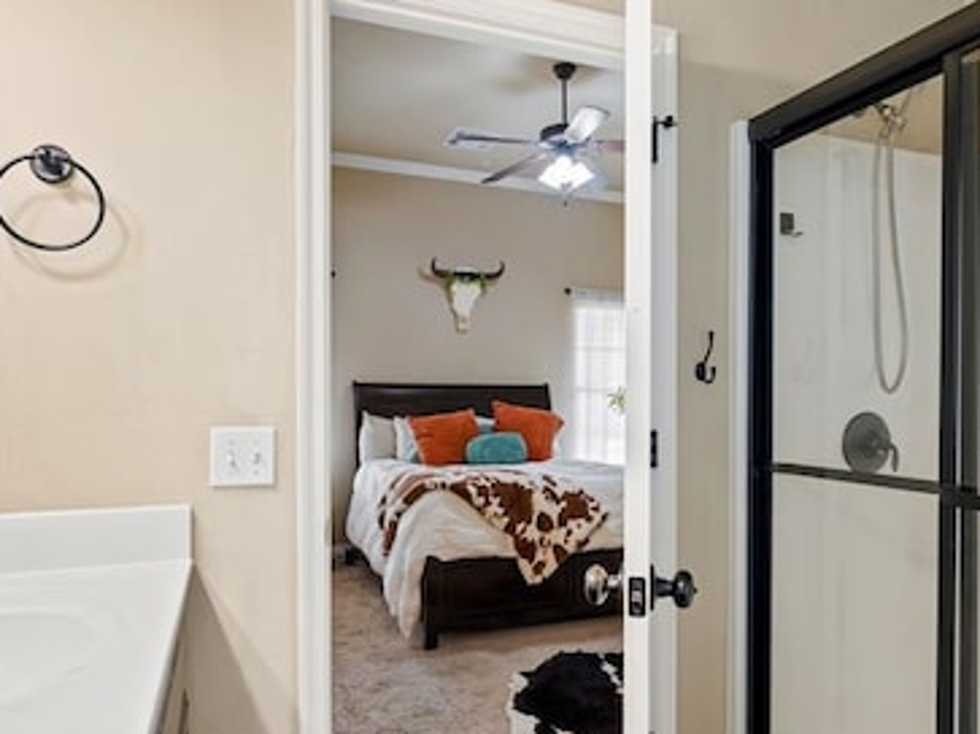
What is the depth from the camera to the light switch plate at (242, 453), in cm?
152.9
